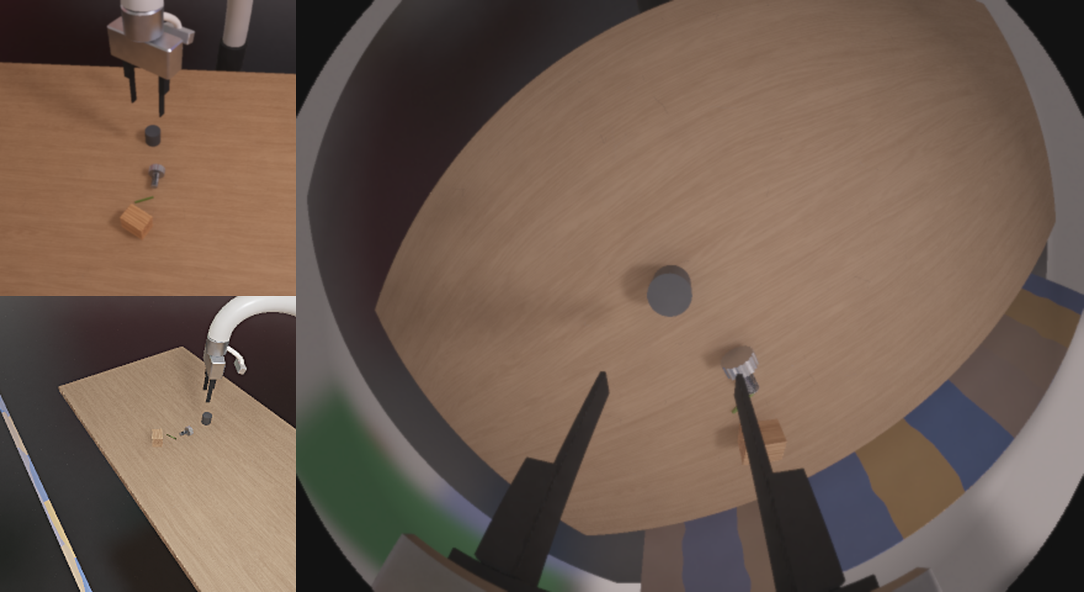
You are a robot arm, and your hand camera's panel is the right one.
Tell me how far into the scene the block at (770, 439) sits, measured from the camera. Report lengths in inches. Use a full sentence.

The distance from the camera to the block at (770, 439) comes out to 11.6 in.

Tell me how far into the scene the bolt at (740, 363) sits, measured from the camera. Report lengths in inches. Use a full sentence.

The distance from the camera to the bolt at (740, 363) comes out to 10.2 in.

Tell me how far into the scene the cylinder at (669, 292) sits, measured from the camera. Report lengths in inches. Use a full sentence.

The distance from the camera to the cylinder at (669, 292) comes out to 9.1 in.

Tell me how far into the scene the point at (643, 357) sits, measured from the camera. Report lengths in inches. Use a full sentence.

The distance from the camera to the point at (643, 357) comes out to 11.6 in.

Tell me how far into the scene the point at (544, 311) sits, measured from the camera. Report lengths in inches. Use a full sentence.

The distance from the camera to the point at (544, 311) comes out to 10.9 in.

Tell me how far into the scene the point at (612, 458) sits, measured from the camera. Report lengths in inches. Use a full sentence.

The distance from the camera to the point at (612, 458) comes out to 13.8 in.

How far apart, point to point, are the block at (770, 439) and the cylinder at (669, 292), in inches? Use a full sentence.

Between the block at (770, 439) and the cylinder at (669, 292), the distance is 8.9 in.

